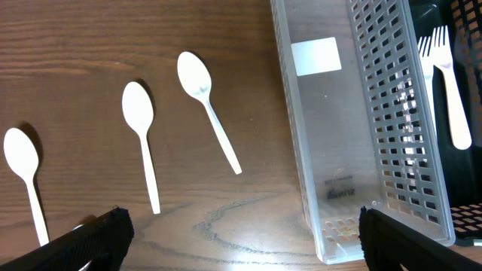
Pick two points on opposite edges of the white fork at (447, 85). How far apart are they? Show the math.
Physical size ≈ 16.1 cm
Endpoints: (435, 27), (461, 149)
Size in pixels = √((461 − 435)² + (149 − 27)²) = 125 px
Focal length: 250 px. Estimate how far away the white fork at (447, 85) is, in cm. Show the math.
Depth = focal length × physical size / size in pixels = 250 × 16.1 / 125 = 32.2 cm
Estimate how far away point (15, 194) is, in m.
0.311
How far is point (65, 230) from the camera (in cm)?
30.9
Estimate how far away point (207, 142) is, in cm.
31.8
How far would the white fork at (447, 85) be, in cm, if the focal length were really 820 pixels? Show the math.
Depth = focal length × physical size / size in pixels = 820 × 16.1 / 125 = 105.6 cm
